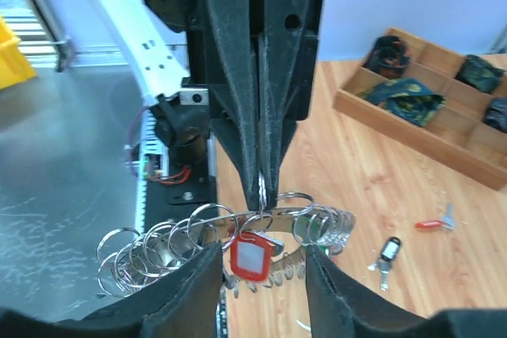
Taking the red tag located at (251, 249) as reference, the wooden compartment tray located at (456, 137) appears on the right side in the photo.
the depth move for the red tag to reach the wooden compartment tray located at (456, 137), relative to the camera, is farther
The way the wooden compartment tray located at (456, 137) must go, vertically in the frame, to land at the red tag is down.
